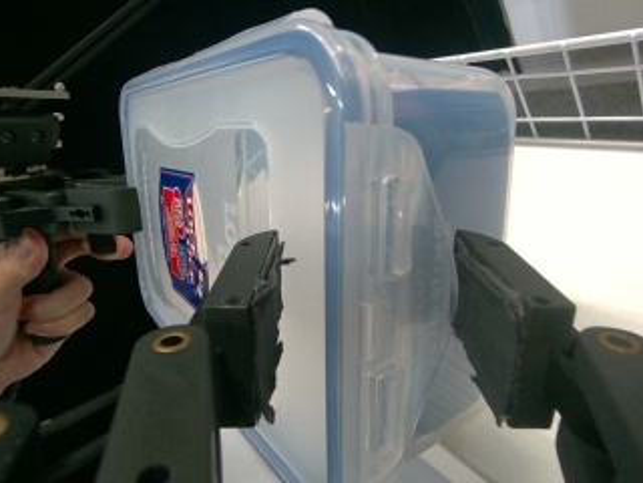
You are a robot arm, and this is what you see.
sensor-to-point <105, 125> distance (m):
1.079
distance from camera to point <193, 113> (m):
0.192
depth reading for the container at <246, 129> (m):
0.159
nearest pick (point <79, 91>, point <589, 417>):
point <589, 417>
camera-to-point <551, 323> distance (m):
0.071
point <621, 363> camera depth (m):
0.062
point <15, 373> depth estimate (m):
0.297
